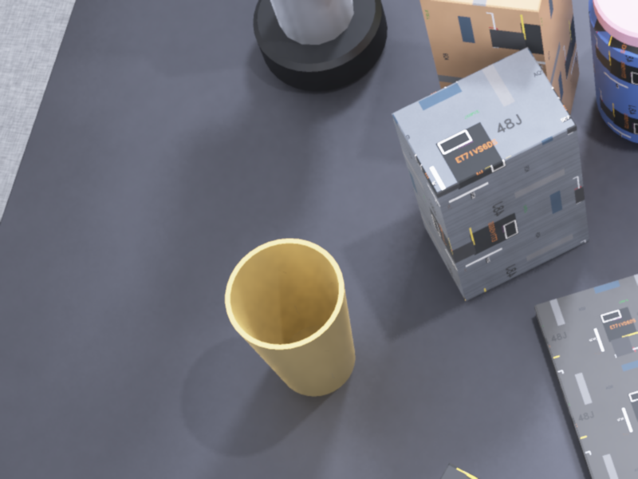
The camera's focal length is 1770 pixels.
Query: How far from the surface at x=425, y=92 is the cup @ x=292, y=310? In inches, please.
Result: about 7.8 inches
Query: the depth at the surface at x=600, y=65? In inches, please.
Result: about 44.9 inches
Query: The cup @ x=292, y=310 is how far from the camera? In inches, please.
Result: about 45.6 inches
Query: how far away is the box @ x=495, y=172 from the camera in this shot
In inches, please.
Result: about 41.1 inches
